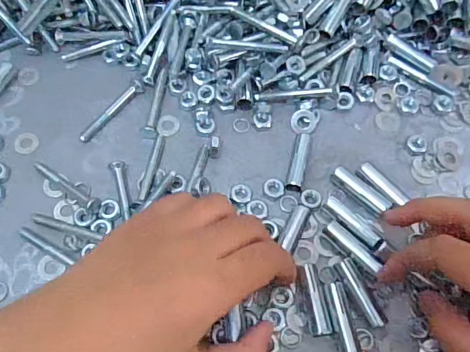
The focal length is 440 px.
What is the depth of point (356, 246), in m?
0.255
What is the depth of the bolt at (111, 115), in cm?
30.6
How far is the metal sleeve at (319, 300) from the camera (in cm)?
24.6
